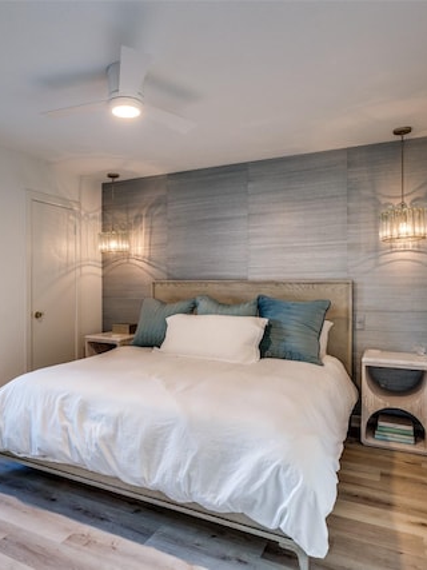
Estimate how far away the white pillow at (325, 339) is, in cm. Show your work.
Edges: (329, 320), (321, 360)
Actual span ≈ 33.8 cm
Apparent span = sqrt((329 - 321)^2 + (360 - 320)^2) = 41 px
Focal length ≈ 400 px
Distance = focal length * actual span / apparent span = 400 * 33.8 / 41 = 329.8 cm
